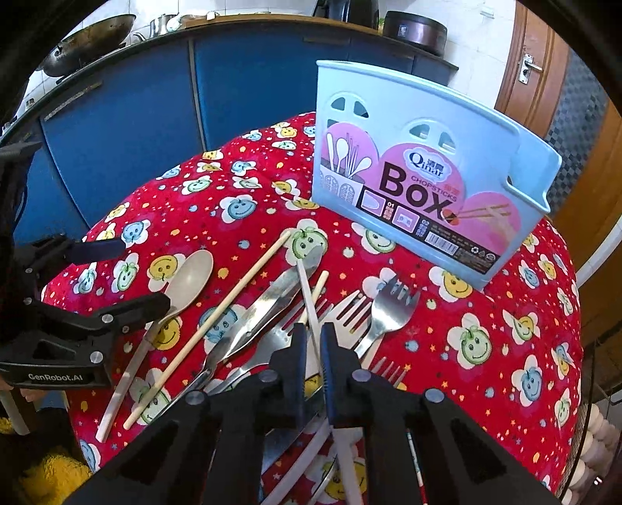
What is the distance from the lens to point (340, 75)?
120 mm

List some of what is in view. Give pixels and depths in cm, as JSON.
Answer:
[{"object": "white chopstick", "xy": [307, 295], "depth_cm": 14.8}, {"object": "forks", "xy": [350, 314], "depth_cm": 15.0}, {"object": "knife", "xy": [268, 303], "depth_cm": 15.4}, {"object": "blue box", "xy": [423, 182], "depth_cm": 13.8}, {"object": "table", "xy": [505, 310], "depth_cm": 14.7}]

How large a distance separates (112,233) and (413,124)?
290mm

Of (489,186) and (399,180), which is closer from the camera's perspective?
(489,186)

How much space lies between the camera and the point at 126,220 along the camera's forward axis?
0.662 feet

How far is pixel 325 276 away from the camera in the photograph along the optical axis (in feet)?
0.520

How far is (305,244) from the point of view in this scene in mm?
180

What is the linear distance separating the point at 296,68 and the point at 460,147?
61.0 centimetres

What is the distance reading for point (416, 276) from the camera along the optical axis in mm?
171

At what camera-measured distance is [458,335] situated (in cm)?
14.3

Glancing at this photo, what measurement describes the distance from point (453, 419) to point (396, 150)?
0.144 m

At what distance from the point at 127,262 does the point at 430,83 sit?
0.266 metres

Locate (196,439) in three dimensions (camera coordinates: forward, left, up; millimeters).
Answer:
(47, 32, -47)

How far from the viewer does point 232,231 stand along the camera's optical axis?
0.632 ft

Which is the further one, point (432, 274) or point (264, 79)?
point (264, 79)

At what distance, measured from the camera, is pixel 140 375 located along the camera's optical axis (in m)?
0.117

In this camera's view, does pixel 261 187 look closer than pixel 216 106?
Yes

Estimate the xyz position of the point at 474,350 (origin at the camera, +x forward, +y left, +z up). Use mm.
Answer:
(135, -116, -58)
